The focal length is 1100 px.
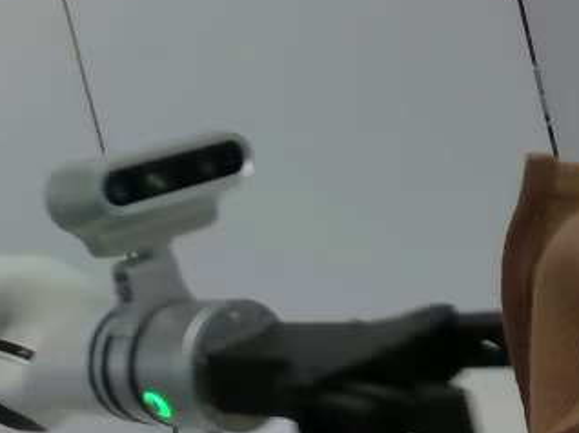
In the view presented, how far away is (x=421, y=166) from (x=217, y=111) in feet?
0.627

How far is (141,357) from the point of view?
0.524 metres

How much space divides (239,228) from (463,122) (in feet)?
0.736

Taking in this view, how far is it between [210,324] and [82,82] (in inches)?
17.01

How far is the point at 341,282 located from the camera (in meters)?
0.964

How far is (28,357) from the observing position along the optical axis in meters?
0.583

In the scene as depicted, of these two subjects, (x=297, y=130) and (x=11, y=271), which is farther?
(x=297, y=130)

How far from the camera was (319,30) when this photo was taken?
93.9 centimetres

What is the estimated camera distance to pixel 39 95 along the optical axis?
87.8cm

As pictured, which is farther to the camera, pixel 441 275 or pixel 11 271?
pixel 441 275

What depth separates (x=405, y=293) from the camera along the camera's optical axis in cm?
98.1

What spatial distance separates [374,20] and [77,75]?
0.854 feet

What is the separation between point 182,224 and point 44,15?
1.301 ft

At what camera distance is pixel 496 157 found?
99.5 centimetres

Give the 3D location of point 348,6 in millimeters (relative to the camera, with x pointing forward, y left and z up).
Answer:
(944, -51, 182)

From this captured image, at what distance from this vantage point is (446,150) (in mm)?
982

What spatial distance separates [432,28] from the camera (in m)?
0.968

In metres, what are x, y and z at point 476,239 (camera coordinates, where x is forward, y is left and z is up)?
(0.996, -0.168, -0.020)

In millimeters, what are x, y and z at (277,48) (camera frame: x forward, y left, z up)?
(930, 10, 143)

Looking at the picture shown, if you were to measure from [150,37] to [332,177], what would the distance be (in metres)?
0.198
